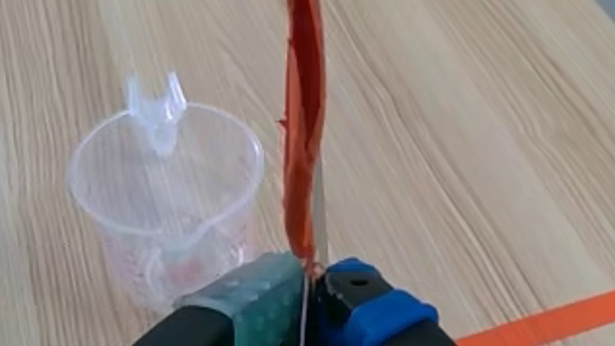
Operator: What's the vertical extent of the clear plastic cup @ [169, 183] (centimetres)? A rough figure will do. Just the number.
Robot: 9
